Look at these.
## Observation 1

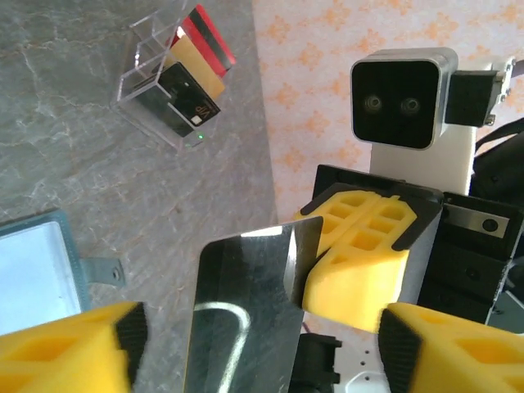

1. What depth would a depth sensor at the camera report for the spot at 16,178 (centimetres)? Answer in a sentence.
The distance between the camera and the spot at 16,178 comes out to 21.0 centimetres.
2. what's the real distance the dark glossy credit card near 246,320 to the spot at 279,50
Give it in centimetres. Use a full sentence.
The distance from the dark glossy credit card near 246,320 to the spot at 279,50 is 71.2 centimetres.
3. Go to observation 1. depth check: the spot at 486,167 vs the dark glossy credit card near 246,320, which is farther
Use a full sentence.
Looking at the spot at 486,167 and the dark glossy credit card near 246,320, the one further back is the spot at 486,167.
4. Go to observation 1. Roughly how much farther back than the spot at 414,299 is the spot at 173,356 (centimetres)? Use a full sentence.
From the viewpoint, the spot at 173,356 is farther than the spot at 414,299 by approximately 21.6 centimetres.
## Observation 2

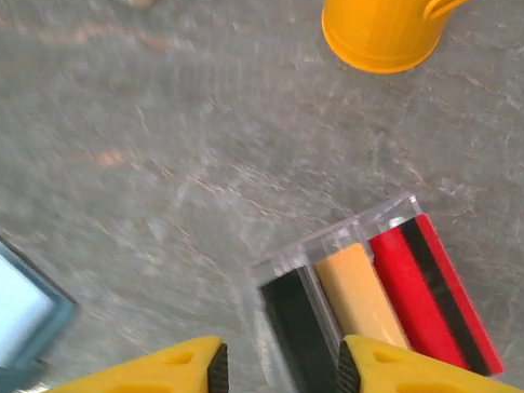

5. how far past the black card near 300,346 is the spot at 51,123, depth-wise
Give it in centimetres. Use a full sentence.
The difference in camera distance, the spot at 51,123 minus the black card near 300,346, is 10.1 centimetres.
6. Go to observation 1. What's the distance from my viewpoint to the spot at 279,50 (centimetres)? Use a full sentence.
The estimated depth of the spot at 279,50 from the camera is 70.5 centimetres.
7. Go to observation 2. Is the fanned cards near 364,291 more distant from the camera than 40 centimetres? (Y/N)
N
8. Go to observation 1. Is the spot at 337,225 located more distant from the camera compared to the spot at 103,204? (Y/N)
N
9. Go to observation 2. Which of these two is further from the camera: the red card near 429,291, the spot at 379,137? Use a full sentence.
Between the red card near 429,291 and the spot at 379,137, the greater distance from the camera belongs to the spot at 379,137.
